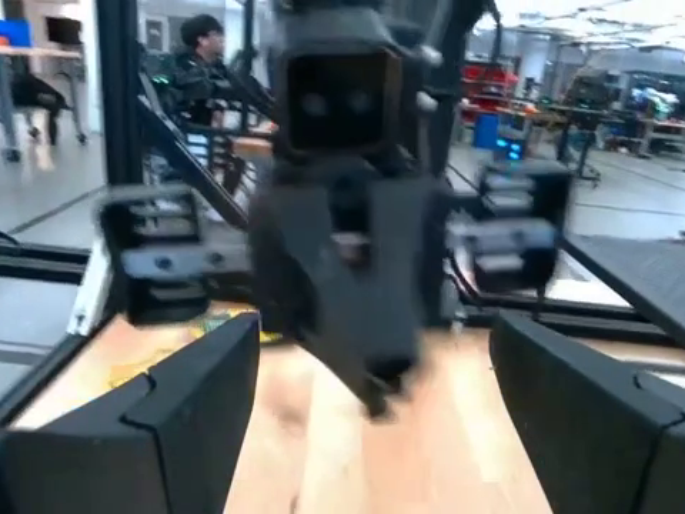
Q1. How far away does the surface at (204,134) sit from the point where this was shot? No need to be exact.
A1. It's 188 centimeters away.

Q2. How far away does the surface at (410,476) sit from the point where this was shot? No need to be exact.
A2. It's 36 centimeters away.

Q3. How far away does the surface at (60,230) sit from the point where this was shot? No need to be exact.
A3. It's 290 centimeters away.

Q4. How far away does the surface at (334,73) sit from the point where this was shot? No need to be exact.
A4. It's 17 centimeters away.

Q5. How far away does the surface at (189,170) sit from the point where this was shot? No need to be exact.
A5. It's 55 centimeters away.

Q6. How far away does the surface at (20,396) sit from the point where this was shot? No need to be exact.
A6. It's 39 centimeters away.

